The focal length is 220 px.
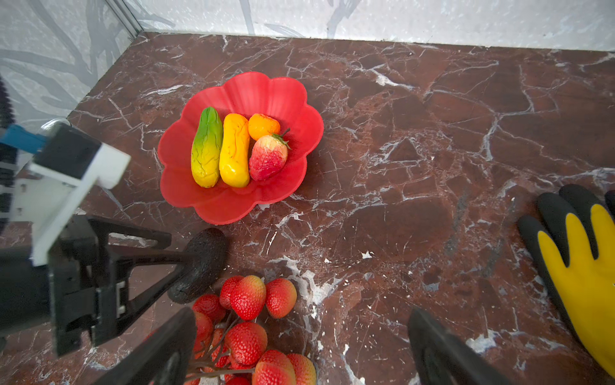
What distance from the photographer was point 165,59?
1.751 feet

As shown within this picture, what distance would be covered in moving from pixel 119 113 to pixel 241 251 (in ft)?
1.416

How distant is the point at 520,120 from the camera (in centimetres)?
31.5

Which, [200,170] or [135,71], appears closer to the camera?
[200,170]

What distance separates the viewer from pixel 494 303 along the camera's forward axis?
234mm

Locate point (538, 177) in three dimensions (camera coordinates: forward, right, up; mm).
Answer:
(279, 308, 19)

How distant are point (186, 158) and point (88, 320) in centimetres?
24.1

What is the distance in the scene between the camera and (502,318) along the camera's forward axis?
0.748 feet

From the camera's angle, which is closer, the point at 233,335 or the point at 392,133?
the point at 233,335

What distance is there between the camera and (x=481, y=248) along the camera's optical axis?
25.7cm

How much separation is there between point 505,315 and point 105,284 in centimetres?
37.3

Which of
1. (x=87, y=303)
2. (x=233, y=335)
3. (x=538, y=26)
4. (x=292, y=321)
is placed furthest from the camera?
(x=538, y=26)

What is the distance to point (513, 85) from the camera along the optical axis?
341 millimetres

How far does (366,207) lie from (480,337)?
172 millimetres

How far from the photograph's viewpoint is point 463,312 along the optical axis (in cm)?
23.5

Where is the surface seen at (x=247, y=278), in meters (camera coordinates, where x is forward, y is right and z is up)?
(0.233, -0.056, -0.085)

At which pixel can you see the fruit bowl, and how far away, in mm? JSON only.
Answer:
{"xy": [253, 90], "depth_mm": 381}

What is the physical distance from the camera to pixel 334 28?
472 millimetres
